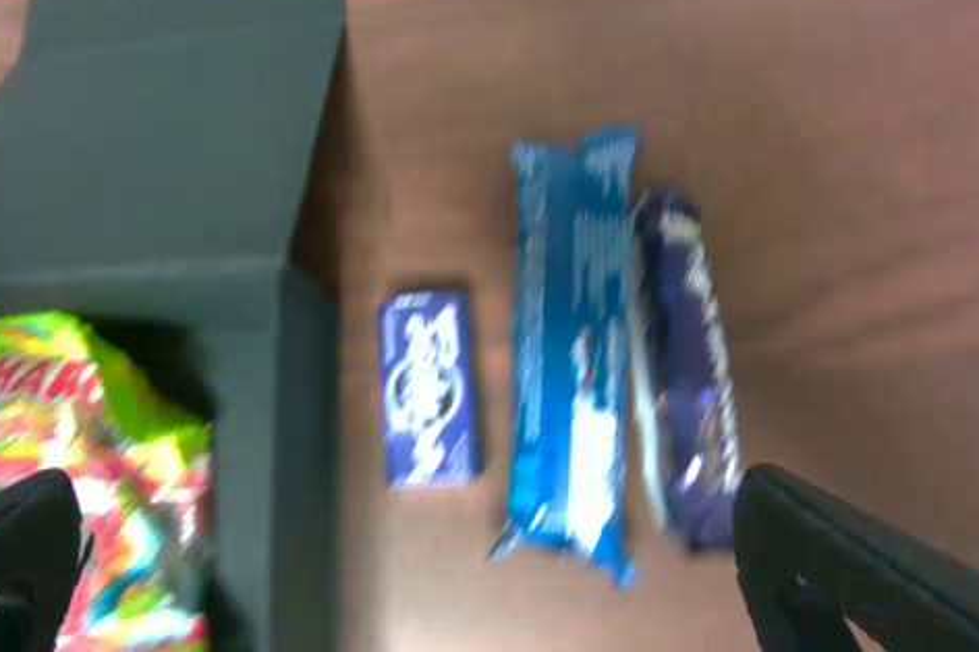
[request] Taking x as the pixel column, increasing rightward, which object would argmax over x return: the dark blue bar at [687, 372] or the small blue packet at [428, 383]?
[reply] the dark blue bar
[request] With the origin at the dark blue bar at [687, 372] and x increasing to the left in the image, is the small blue packet at [428, 383]'s x coordinate positive or negative?
[reply] positive
